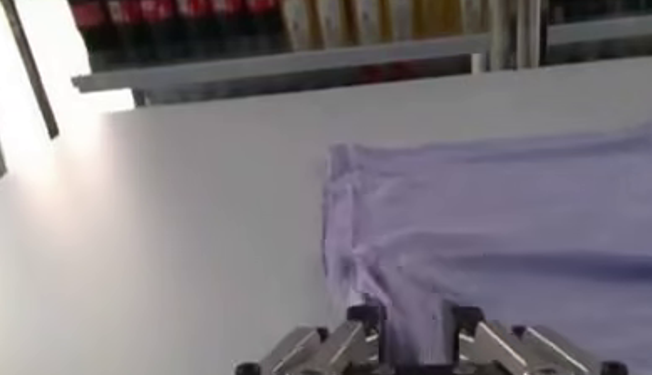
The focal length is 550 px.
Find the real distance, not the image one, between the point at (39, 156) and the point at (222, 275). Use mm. 323 millimetres
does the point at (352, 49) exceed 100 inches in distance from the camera no
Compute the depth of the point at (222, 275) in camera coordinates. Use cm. 36 centimetres
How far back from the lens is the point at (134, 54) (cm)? 121 centimetres
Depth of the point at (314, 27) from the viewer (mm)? 1162 millimetres
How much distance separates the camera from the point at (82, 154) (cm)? 57 centimetres
